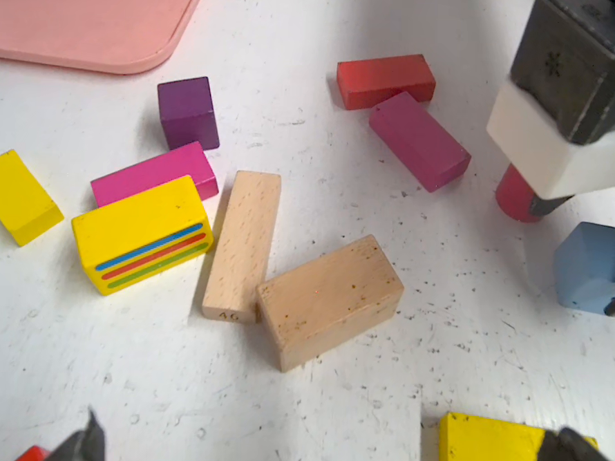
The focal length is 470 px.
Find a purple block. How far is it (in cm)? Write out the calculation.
Location: (183, 98)
Edges: (181, 80), (192, 142)
Apparent size = √((192 − 181)² + (142 − 80)²) = 63 px
Actual size ≈ 3.5 cm
Depth = focal length × actual size / apparent size = 470 × 3.5 / 63 = 26.1 cm
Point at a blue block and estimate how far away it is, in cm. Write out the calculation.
Location: (602, 253)
Edges: (590, 312), (607, 226)
Apparent size = √((607 − 590)² + (312 − 226)²) = 88 px
Actual size ≈ 4.1 cm
Depth = focal length × actual size / apparent size = 470 × 4.1 / 88 = 21.9 cm
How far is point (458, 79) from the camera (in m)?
0.327
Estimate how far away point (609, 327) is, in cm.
22.9
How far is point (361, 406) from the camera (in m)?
0.204
